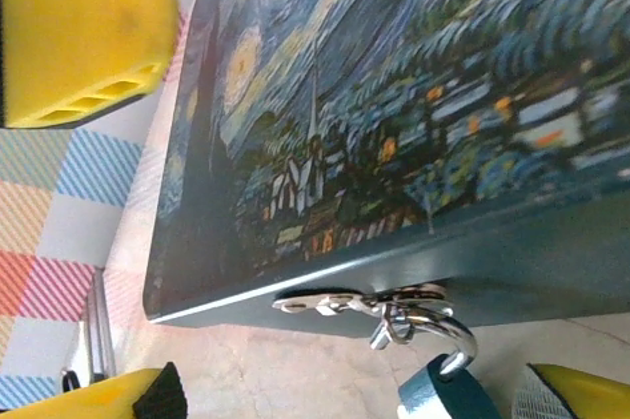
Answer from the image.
Which side of the image, left or right, is farther from the small blue padlock at (x=450, y=415)?
Options: right | left
left
Would the test x > width / 2 evaluate to true for the small blue padlock at (x=450, y=415)?
Options: no | yes
yes
